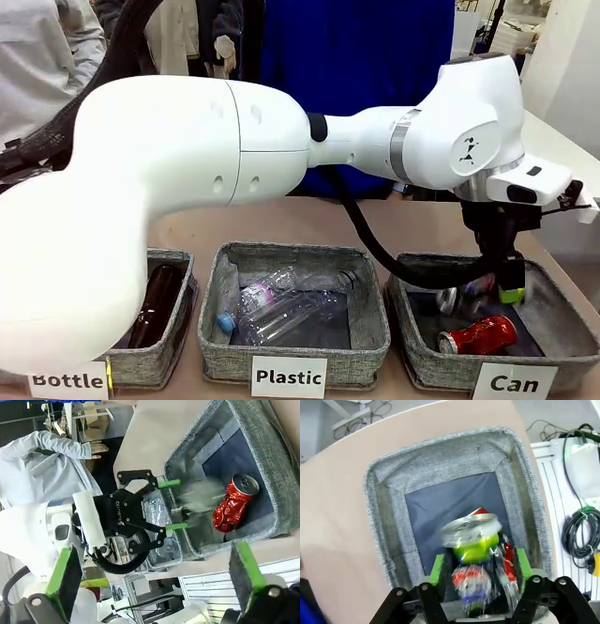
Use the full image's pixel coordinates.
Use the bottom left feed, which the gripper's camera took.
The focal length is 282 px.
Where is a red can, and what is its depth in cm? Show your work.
Position in the image: (233, 501)
Edge pixels: (224, 497), (246, 510)
Span in pixels = √((246 - 224)² + (510 - 497)²) = 26 px
Real span ≈ 4.5 cm
Distance = focal length × real span / span in pixels = 282 × 4.5 / 26 = 48.8 cm
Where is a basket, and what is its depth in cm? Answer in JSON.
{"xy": [280, 450], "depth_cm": 36.5}
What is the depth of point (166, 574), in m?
1.029
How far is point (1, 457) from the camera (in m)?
1.265
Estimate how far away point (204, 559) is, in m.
0.718
